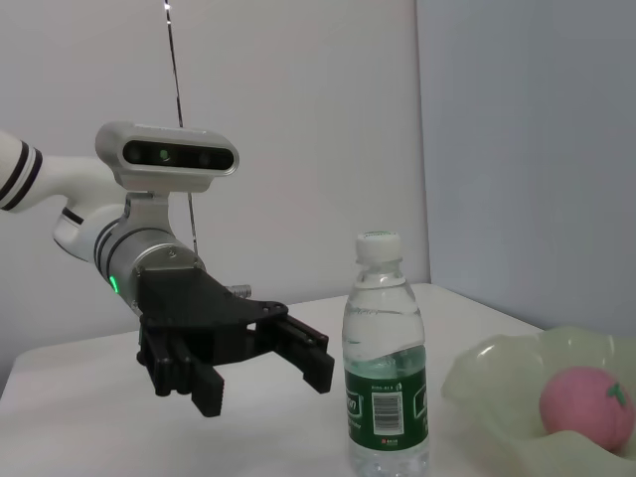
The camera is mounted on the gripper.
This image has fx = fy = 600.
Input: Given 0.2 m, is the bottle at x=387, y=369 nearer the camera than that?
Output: nope
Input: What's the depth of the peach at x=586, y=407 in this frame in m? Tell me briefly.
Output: The depth at the peach at x=586, y=407 is 0.435 m.
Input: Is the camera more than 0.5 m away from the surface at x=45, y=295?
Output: yep
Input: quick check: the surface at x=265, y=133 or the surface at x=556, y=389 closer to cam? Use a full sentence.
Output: Looking at the surface at x=265, y=133 and the surface at x=556, y=389, the camera sits closer to the surface at x=556, y=389.
